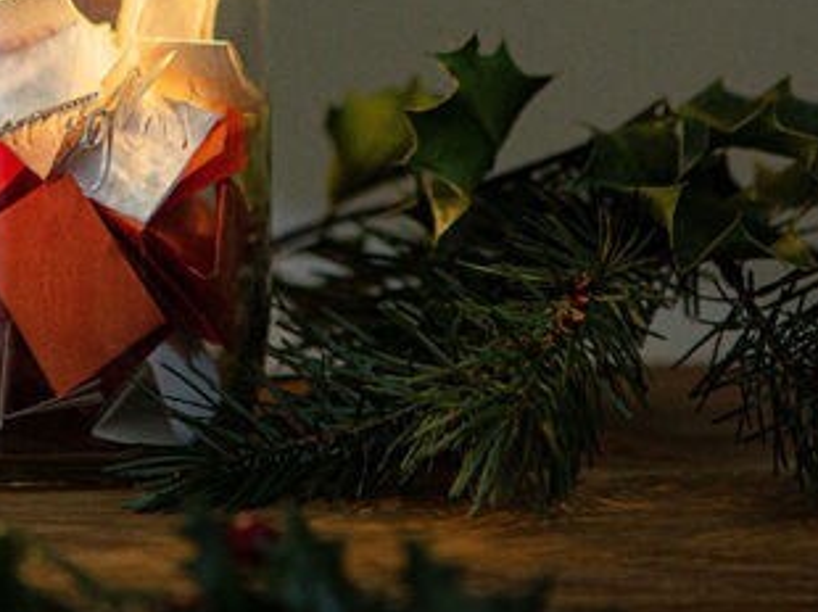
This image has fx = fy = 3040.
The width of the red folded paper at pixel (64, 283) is 3 cm.
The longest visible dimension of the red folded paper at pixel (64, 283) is 4 cm.
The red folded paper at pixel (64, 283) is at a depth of 67 cm.
